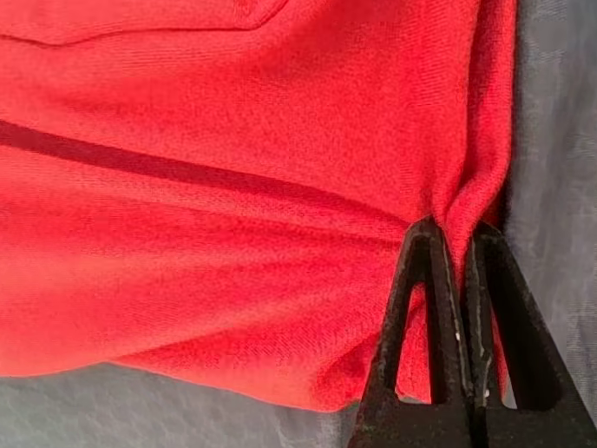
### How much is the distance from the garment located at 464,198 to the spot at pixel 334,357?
The spot at pixel 334,357 lies at a distance from the garment located at 464,198 of about 0.050 m.

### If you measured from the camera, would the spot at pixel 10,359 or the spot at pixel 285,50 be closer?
From the camera's viewpoint, the closer of the spot at pixel 10,359 and the spot at pixel 285,50 is the spot at pixel 285,50.

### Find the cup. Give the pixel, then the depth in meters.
No cup in view, so I can't say.

